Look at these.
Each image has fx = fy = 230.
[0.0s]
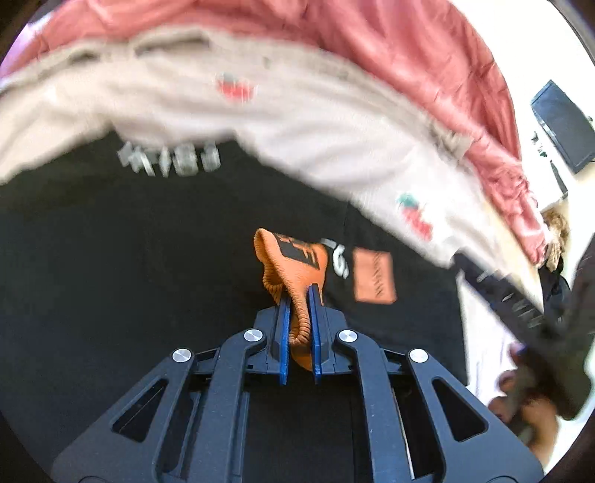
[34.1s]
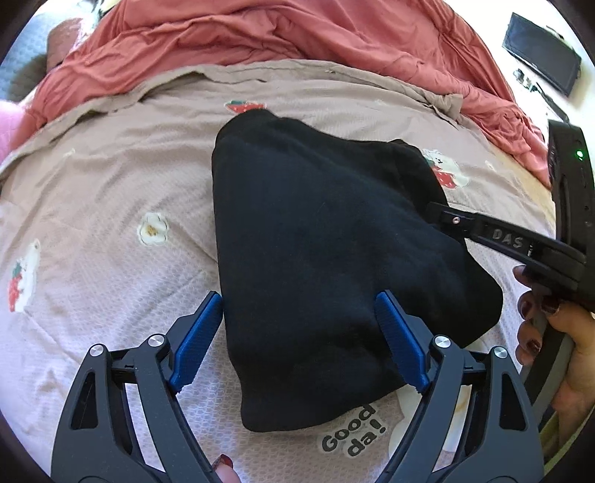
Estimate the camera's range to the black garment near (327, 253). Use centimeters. 12.1
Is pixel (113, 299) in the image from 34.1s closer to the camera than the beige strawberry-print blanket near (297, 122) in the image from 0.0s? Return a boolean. true
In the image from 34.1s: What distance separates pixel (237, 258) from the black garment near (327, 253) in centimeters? 4.8
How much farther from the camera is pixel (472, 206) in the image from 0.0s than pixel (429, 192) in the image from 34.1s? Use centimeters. 21.8
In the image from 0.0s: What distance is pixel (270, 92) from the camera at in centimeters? 26.1
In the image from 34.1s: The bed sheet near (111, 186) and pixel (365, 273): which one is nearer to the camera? pixel (365, 273)
